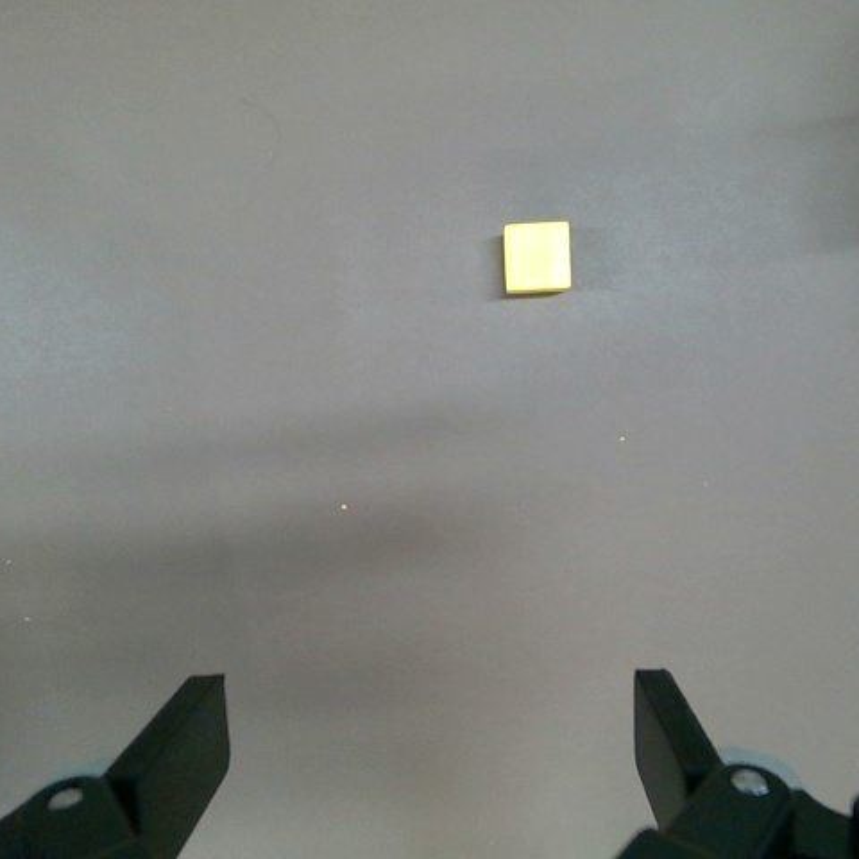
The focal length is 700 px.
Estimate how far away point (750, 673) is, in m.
0.599
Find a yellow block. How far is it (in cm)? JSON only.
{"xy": [537, 255], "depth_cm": 51.4}
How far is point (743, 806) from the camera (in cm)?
9.9
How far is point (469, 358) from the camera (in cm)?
57.1
